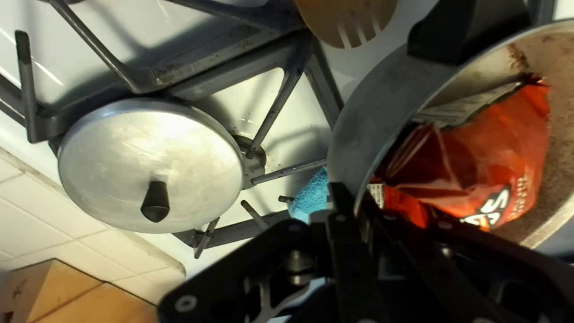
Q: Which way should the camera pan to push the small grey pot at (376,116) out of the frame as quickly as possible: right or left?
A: left
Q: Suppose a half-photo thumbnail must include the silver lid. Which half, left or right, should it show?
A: left
